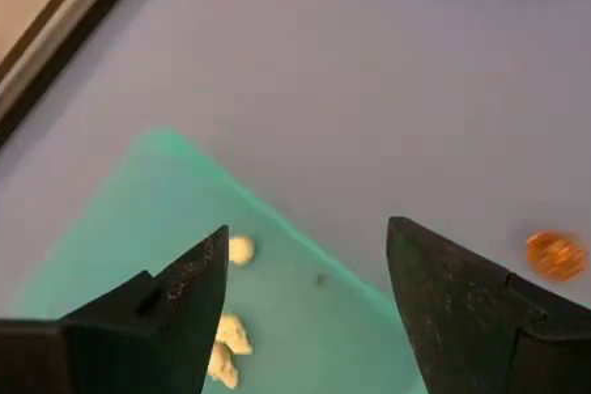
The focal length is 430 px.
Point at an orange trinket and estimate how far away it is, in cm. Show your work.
Position in the image: (555, 254)
Edges: (557, 231), (557, 280)
Size in the image = 280 - 231 = 49 px
Real size ≈ 2.4 cm
Distance = focal length * real size / size in the image = 430 * 2.4 / 49 = 21.1 cm
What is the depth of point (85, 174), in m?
0.302
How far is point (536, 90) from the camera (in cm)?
22.7
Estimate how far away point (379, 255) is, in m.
0.228
